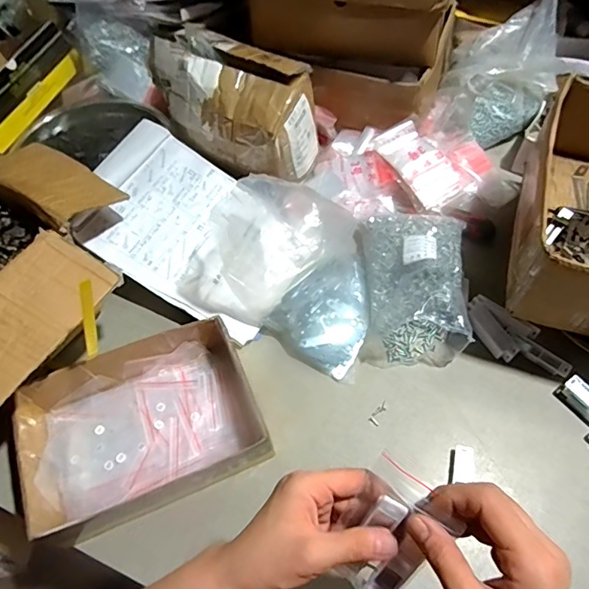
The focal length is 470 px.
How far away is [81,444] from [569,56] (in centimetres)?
97.5

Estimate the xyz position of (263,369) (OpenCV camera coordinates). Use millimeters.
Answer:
(-40, 100, 622)

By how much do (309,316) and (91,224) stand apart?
0.317 metres

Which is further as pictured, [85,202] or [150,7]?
[150,7]

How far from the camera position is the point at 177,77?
0.683 metres

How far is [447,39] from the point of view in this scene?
83.6cm

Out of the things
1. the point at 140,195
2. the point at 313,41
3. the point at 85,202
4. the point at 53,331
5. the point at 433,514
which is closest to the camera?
the point at 433,514

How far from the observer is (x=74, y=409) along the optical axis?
595mm

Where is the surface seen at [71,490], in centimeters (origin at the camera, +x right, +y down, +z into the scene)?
(-24.5, 21.7, 52.9)

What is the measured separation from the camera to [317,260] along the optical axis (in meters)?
0.641

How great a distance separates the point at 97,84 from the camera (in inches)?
31.90

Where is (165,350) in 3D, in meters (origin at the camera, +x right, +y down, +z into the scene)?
(-0.160, 0.070, 0.597)

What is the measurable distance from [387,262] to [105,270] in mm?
348

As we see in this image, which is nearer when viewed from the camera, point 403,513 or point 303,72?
point 403,513

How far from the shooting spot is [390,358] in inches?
24.34

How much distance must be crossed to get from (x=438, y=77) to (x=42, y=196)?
26.42 inches

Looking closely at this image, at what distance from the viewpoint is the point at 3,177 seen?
61.4 centimetres

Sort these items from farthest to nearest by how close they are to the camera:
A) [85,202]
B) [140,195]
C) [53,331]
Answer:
1. [140,195]
2. [85,202]
3. [53,331]

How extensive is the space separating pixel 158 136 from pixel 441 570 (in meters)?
0.673

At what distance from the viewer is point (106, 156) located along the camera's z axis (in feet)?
2.314

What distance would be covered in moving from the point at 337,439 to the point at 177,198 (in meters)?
0.407

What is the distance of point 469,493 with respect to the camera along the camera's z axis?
0.960ft

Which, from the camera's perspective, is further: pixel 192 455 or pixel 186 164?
pixel 186 164
